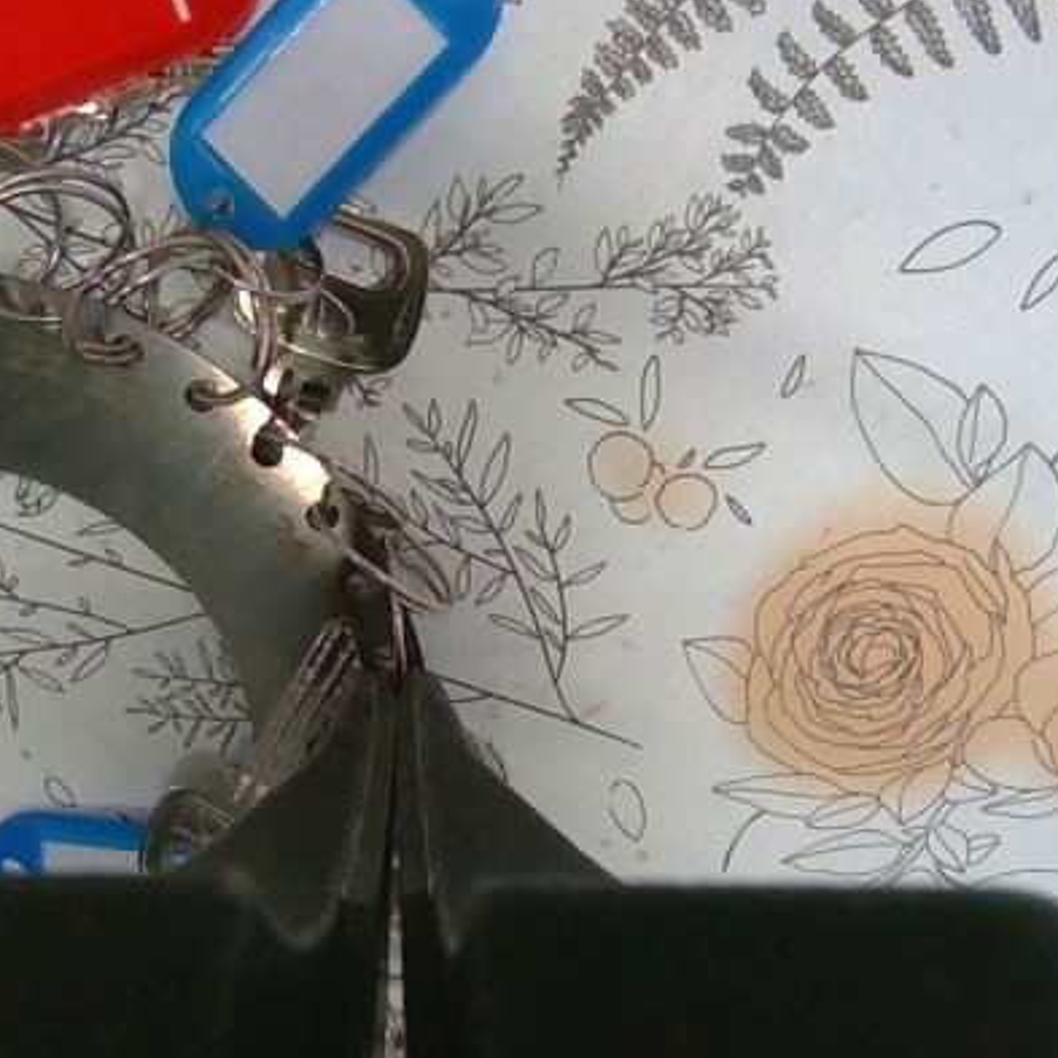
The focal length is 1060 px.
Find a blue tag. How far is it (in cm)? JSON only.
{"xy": [391, 12], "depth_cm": 12.9}
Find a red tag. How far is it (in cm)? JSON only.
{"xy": [57, 4], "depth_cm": 12.7}
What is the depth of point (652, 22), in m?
0.13
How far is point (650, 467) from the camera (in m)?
0.15
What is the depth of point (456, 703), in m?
0.16
